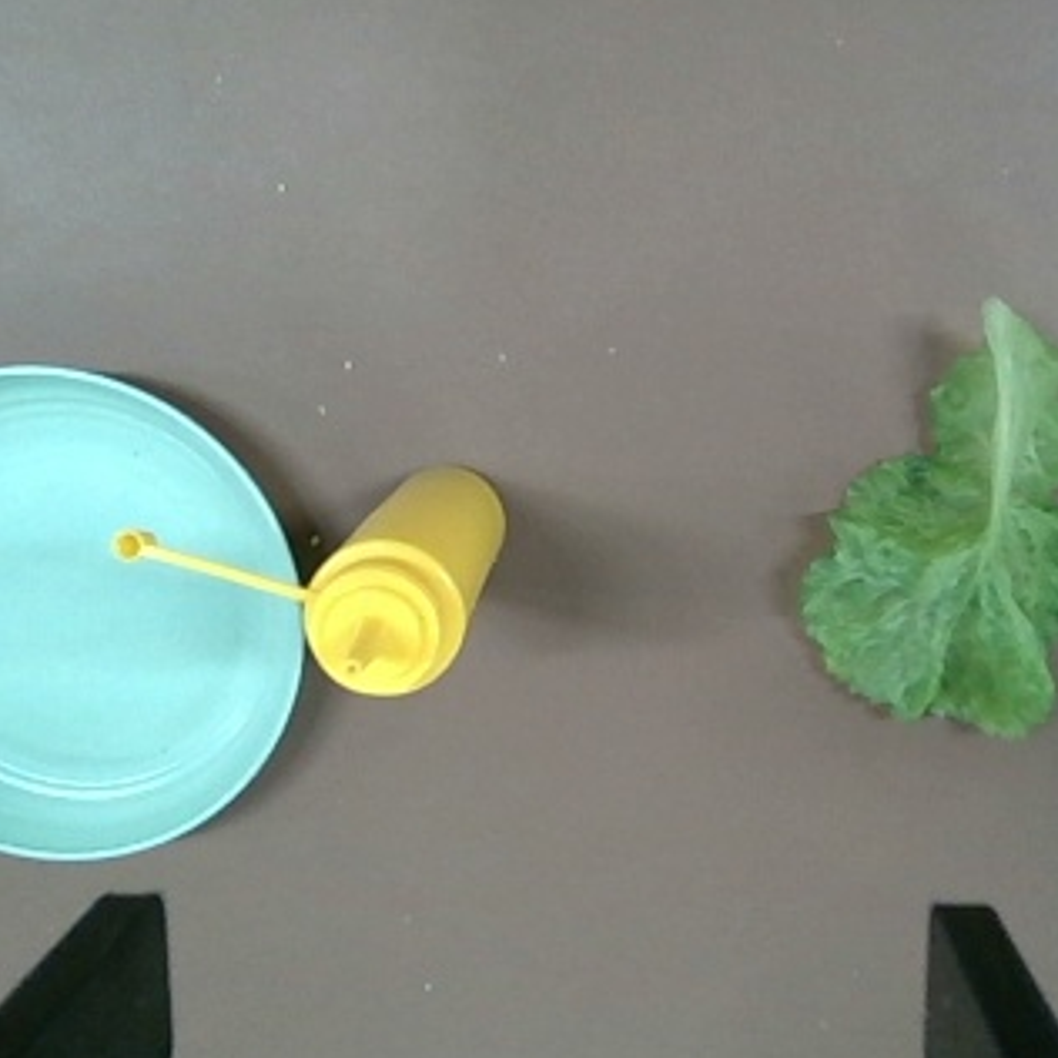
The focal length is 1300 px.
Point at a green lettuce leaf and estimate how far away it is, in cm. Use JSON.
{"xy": [945, 590], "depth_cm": 50.3}
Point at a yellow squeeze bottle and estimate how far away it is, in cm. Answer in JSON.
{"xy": [393, 597], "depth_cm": 36.9}
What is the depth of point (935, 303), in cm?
50.5
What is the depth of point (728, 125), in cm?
49.4
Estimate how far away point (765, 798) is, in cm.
53.8
